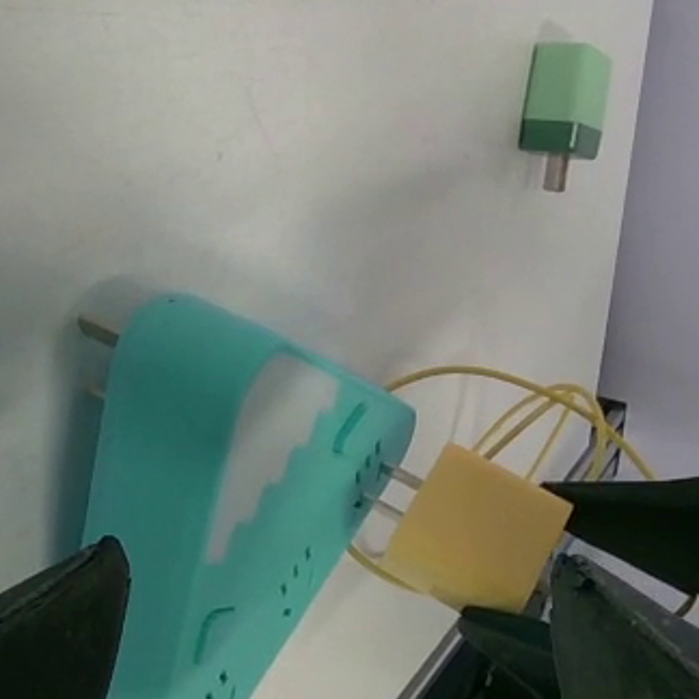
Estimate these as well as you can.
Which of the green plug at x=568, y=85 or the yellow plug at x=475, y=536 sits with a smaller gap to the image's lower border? The yellow plug.
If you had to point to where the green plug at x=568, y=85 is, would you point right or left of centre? Right.
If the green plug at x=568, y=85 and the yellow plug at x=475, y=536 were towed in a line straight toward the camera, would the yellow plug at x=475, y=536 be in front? Yes.
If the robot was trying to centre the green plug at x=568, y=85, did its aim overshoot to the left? Yes.
